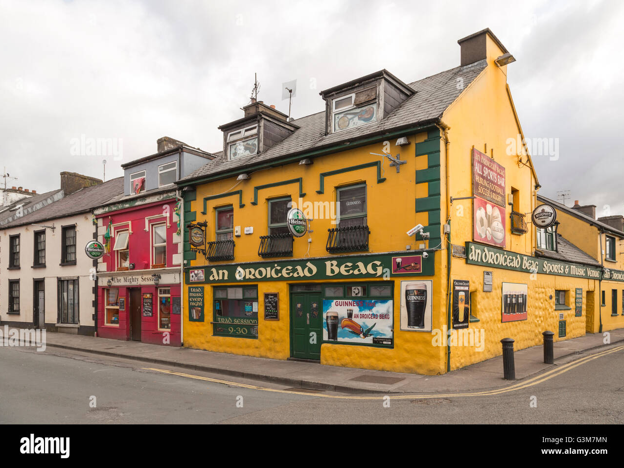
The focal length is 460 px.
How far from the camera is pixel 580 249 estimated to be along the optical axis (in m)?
25.5

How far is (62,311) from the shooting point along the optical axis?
76.6 ft

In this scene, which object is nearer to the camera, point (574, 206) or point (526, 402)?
point (526, 402)

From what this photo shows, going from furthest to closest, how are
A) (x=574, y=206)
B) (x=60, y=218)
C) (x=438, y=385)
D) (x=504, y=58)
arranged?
(x=574, y=206) > (x=60, y=218) > (x=504, y=58) > (x=438, y=385)

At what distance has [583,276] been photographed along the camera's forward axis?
22.4m

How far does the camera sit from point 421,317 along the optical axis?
38.5 ft

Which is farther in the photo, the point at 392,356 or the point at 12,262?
the point at 12,262

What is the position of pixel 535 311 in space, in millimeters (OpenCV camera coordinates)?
(8556, 2967, 17640)

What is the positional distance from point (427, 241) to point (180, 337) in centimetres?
1063

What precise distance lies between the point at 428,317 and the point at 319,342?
3.69m

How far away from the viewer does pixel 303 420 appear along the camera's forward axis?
7587 mm

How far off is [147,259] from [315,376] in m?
10.8

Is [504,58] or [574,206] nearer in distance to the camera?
[504,58]

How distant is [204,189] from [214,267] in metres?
3.11

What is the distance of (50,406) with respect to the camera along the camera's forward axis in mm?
8510

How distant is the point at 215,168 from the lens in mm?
17889

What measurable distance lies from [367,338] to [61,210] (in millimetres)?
19980

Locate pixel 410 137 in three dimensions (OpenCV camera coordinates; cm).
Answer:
(266, -260, 1246)

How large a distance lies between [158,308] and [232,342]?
4463mm

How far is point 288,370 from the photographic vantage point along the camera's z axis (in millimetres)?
12510

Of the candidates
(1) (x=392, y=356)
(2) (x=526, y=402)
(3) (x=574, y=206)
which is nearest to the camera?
(2) (x=526, y=402)

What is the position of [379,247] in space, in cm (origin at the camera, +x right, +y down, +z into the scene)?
(186, 37, 1270)
